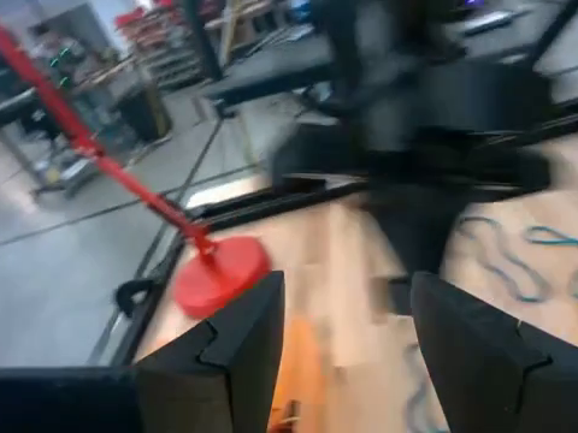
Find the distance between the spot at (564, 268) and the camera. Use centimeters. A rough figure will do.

It's 39 cm away.

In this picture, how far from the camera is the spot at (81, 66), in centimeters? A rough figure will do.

Maybe 399 cm.

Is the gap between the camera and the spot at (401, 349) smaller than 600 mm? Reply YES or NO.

YES.

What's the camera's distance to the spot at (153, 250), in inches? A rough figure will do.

Roughly 102 in from the viewpoint.

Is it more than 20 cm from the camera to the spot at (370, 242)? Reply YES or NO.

YES.

